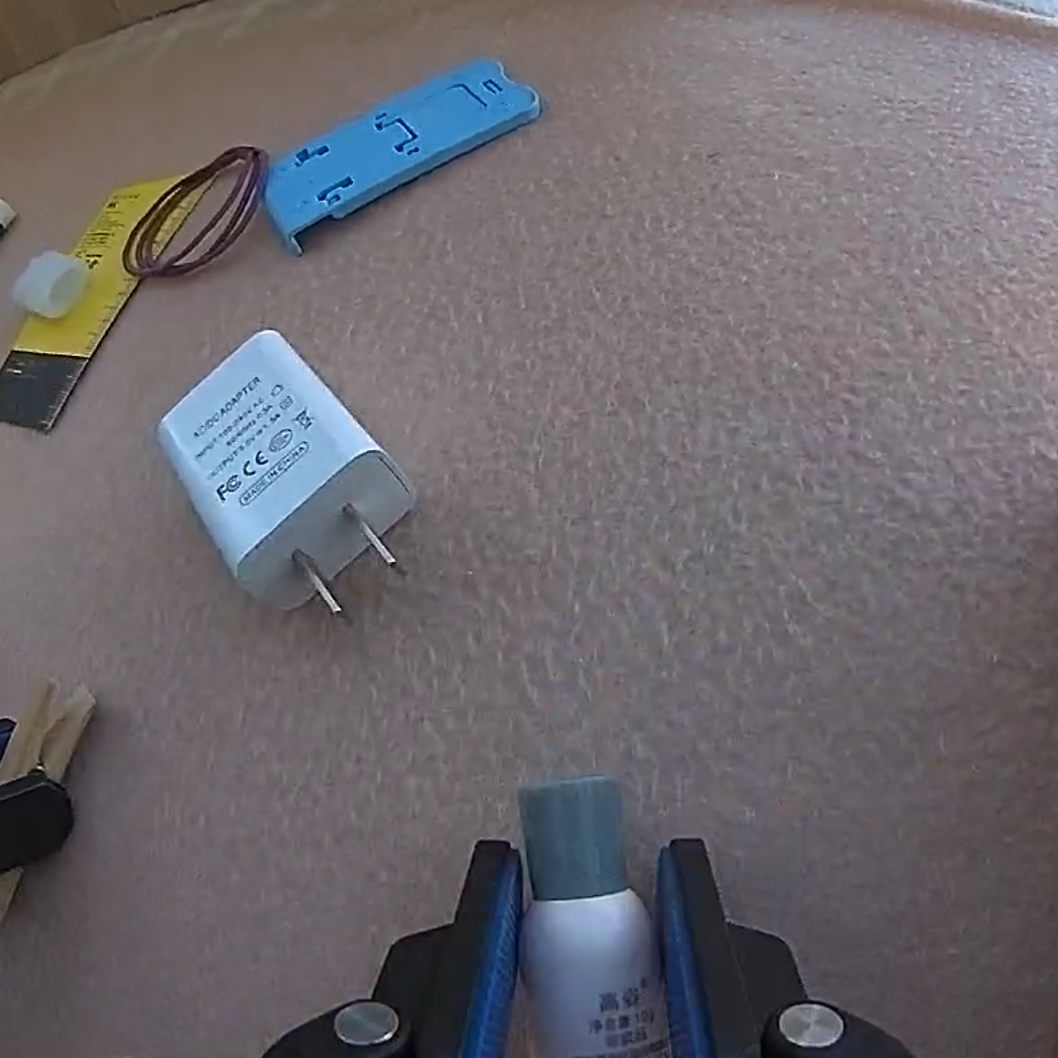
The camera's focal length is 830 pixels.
What is the direct line distance between the clothespin near x=49, y=735 and the grey cap near x=574, y=840?

13 cm.

Looking at this photo, what's the depth of the grey cap?

12 cm.

Please report the distance between the lens and the clothespin.

16 cm.

